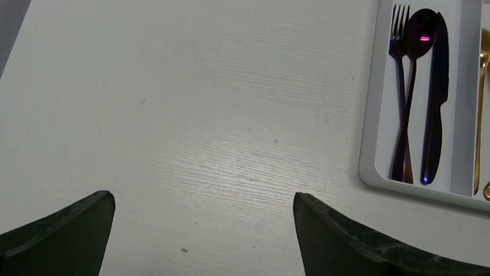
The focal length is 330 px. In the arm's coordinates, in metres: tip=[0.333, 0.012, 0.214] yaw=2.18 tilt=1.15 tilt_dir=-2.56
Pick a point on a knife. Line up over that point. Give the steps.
Knife: at (438, 95)
Spot straight below the gripper: (198, 229)
Error right in the image ≈ 0.271 m
Error up in the image ≈ 0.150 m
Image right, in the arm's axes = (cos(yaw), sin(yaw)) = (cos(2.18), sin(2.18)) = (-0.572, 0.820)
Image up, in the arm's axes = (-sin(yaw), cos(yaw)) = (-0.820, -0.572)
Move = error right × image right + error up × image up = 0.271 × (-0.572, 0.820) + 0.150 × (-0.820, -0.572) = (-0.278, 0.136) m
New position = tip + move = (0.333, 0.012) + (-0.278, 0.136) = (0.055, 0.148) m
Length of the move = √((-0.278)² + 0.136²) = 0.309 m
Lined up to begin with (within 0.02 m)? 0.309 ≥ 0.02, so no
